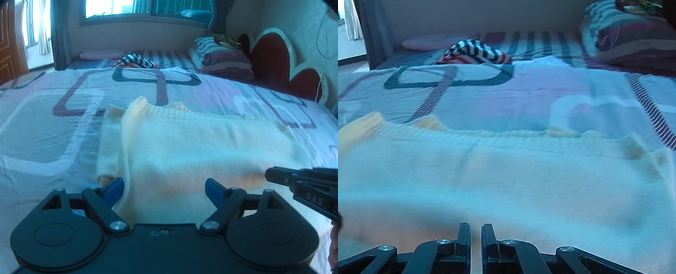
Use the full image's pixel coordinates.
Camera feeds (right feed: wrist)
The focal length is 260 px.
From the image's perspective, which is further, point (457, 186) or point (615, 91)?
point (615, 91)

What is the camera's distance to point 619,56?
115.7cm

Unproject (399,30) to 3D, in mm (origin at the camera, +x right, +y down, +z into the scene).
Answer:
(-819, -874, 1858)

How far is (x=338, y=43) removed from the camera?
3314 millimetres

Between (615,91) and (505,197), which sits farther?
(615,91)

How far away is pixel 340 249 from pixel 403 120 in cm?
21.6

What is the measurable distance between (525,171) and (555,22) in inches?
69.05

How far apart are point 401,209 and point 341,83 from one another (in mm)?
481

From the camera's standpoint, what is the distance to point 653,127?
305 mm

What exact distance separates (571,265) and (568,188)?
0.150 m

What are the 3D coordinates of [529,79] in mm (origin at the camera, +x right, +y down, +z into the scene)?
(37, -92, 420)

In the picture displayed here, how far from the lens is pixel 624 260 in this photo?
15.8 centimetres

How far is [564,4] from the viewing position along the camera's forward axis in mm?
1662

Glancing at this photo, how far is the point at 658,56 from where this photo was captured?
1.083 m

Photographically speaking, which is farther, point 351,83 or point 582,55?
point 582,55

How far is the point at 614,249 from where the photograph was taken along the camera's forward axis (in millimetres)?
166

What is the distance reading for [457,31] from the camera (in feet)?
6.011

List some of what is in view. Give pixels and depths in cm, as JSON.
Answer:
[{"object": "striped garment", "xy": [474, 51], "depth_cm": 92.1}, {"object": "sweater", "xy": [495, 177], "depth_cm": 23.5}]
